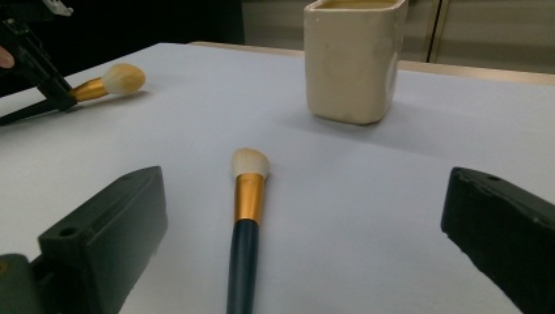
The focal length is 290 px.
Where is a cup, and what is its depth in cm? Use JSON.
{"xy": [354, 29], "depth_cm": 23.5}
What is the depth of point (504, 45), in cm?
118.1
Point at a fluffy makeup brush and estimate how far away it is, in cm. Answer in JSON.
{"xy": [122, 81], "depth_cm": 38.9}
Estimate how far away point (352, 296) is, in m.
0.153
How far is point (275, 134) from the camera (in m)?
0.292
